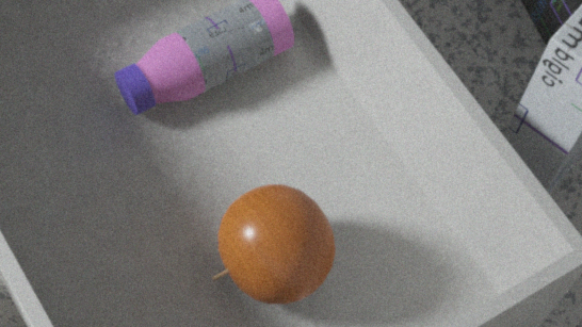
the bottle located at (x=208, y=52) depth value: 28.7 in
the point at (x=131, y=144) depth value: 29.3 in
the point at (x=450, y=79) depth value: 25.2 in
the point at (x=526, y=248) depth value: 25.6 in
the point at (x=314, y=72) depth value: 30.5 in
